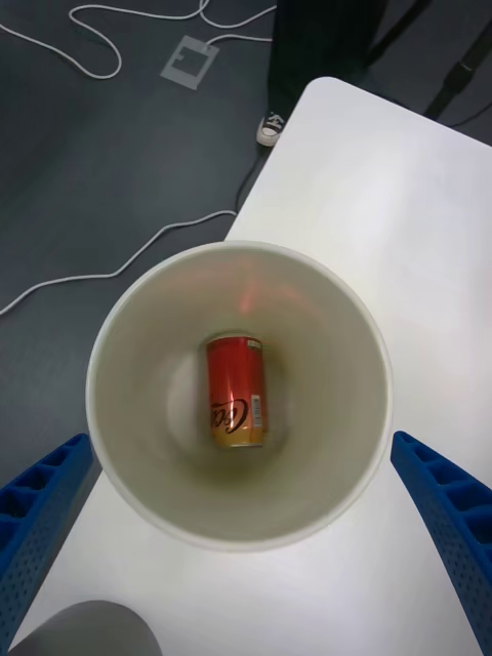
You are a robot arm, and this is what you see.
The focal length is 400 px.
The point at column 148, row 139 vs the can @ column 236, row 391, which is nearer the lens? The can @ column 236, row 391
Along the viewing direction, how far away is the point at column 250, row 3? ~1.74 m
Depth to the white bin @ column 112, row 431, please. ~0.27 m
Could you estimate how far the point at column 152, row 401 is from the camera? ~0.40 m
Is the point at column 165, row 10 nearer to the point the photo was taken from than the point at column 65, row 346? Nope
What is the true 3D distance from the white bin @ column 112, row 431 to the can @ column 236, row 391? ~0.17 m
